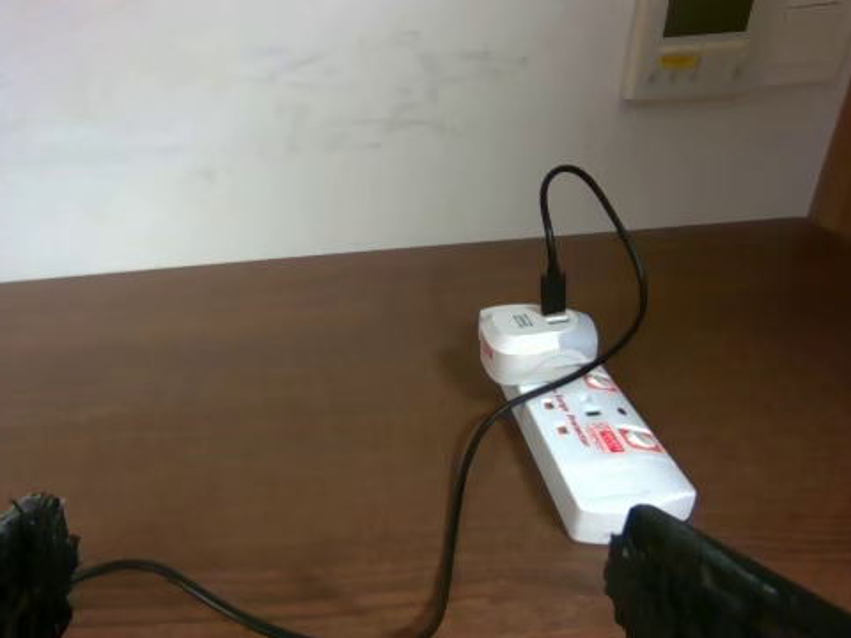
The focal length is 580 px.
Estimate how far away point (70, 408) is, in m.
0.413
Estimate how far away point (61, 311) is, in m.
0.550
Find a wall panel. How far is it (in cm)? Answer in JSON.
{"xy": [708, 43], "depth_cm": 53.5}
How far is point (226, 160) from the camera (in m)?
0.569
